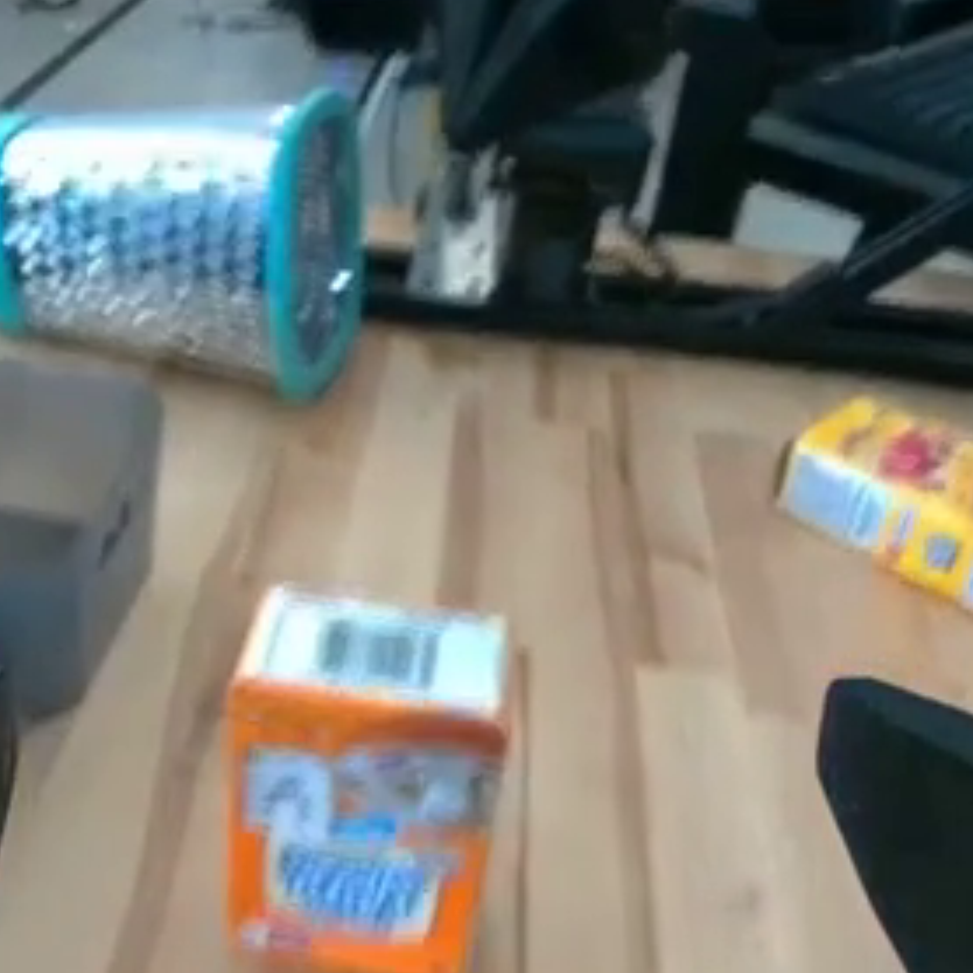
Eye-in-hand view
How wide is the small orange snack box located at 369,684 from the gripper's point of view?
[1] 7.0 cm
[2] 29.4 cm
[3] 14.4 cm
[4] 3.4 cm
[1]
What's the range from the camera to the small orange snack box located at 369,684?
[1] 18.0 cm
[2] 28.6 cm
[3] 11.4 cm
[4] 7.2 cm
[2]
